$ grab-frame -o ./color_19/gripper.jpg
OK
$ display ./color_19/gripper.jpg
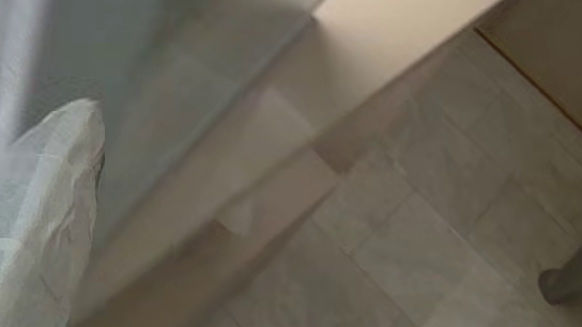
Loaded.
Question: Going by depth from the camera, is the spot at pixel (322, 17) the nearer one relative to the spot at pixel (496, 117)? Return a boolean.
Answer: true

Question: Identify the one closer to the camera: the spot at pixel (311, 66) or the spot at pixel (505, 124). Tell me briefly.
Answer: That's the spot at pixel (311, 66).

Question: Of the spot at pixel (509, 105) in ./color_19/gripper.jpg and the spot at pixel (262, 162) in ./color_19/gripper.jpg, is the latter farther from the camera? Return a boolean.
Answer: false

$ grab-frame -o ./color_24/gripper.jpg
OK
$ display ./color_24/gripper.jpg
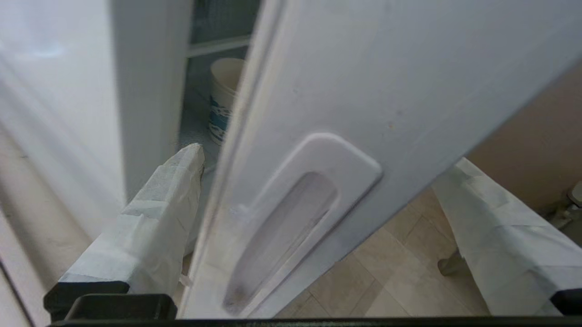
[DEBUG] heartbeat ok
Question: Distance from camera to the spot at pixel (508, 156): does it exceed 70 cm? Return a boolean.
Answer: true

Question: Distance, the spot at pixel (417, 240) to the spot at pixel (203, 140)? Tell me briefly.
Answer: roughly 159 cm

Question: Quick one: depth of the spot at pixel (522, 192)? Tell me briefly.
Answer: 169 cm, roughly.

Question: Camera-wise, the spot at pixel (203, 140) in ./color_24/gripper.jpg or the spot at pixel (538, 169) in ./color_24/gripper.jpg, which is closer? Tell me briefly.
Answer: That would be the spot at pixel (203, 140) in ./color_24/gripper.jpg.

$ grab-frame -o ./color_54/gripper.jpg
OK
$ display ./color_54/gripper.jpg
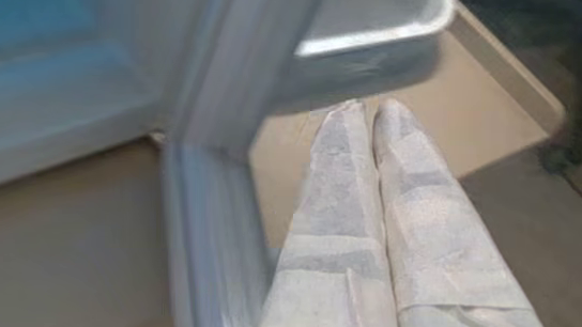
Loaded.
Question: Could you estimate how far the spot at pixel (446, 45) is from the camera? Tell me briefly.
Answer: Close to 80 cm.

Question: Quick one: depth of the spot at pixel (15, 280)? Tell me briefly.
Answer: Roughly 45 cm.

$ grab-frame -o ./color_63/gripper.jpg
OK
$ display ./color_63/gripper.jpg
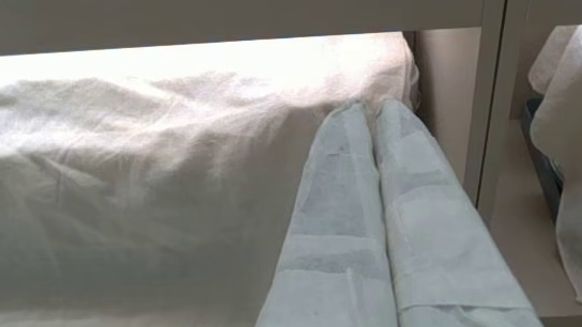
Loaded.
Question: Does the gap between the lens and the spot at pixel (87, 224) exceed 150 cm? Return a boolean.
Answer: false

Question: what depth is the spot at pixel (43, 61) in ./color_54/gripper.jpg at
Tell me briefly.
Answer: Its depth is about 49 cm.

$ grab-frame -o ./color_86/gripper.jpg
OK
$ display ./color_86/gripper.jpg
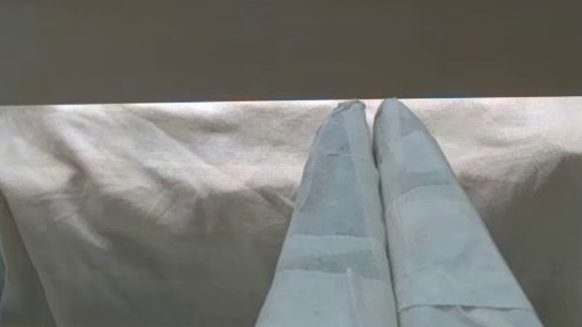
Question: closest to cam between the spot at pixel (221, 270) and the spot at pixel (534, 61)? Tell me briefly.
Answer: The spot at pixel (534, 61), I think.

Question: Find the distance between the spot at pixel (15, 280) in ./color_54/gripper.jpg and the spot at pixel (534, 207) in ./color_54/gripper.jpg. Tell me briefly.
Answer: 172 cm

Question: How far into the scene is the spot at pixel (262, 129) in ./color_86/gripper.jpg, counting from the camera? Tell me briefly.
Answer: 75 cm, roughly.

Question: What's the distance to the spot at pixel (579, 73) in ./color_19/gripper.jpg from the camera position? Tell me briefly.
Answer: It's 201 cm away.

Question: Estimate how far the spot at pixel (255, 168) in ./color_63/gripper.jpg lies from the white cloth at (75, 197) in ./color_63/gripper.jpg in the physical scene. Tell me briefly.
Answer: Approximately 21 cm.

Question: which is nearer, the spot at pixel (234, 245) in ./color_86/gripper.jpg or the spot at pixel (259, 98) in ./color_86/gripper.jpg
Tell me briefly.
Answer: The spot at pixel (259, 98) in ./color_86/gripper.jpg is closer to the camera.

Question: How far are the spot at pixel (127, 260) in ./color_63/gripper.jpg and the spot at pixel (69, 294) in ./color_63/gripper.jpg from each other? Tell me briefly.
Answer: Straight line: 9 cm.

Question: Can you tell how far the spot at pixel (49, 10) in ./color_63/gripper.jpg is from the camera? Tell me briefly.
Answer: I'd estimate 51 cm.

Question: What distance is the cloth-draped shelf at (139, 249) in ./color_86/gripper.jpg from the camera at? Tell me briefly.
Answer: About 75 cm.

